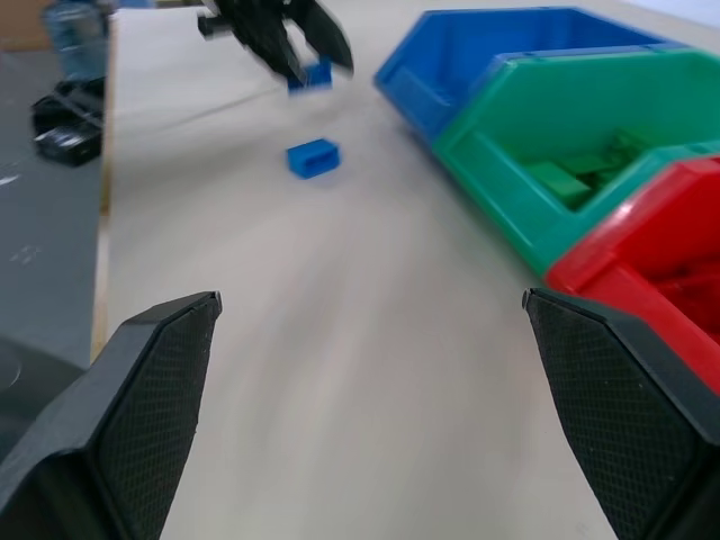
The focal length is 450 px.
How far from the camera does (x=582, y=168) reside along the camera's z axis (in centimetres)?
28.4

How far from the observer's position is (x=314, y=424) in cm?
17.2

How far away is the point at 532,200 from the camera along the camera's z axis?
21.9 cm

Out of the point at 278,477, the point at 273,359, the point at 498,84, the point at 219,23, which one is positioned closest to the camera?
the point at 278,477

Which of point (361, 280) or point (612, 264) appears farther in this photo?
point (361, 280)

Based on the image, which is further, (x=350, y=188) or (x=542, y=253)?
(x=350, y=188)

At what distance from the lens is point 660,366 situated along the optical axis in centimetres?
6.5

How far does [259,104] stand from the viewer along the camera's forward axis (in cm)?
38.8

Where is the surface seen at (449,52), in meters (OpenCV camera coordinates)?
(0.076, -0.173, 0.353)

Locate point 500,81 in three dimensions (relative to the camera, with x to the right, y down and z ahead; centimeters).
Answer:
(8.3, -10.6, 25.1)

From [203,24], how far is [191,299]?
0.303 m

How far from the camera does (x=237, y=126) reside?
0.356 metres

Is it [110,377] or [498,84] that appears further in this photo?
[498,84]

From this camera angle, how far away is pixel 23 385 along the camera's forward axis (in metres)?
0.328

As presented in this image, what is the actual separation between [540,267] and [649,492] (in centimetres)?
15.5

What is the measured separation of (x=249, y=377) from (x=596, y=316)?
0.144 m

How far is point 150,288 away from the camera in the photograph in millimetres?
223

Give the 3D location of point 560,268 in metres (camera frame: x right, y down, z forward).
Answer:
(0.090, 0.000, 0.193)

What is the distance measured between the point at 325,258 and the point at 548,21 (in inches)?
11.52

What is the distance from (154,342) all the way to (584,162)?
0.296 m

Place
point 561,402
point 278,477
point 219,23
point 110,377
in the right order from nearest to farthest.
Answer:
point 110,377 < point 561,402 < point 278,477 < point 219,23

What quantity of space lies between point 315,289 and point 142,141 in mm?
208

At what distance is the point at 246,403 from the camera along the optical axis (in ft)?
0.583
